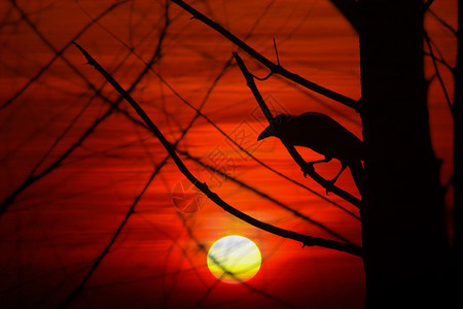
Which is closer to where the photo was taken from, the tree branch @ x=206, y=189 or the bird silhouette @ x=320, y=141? the tree branch
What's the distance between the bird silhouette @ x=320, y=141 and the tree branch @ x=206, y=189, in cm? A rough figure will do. 58 centimeters
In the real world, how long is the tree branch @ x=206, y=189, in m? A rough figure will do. 1.10 meters
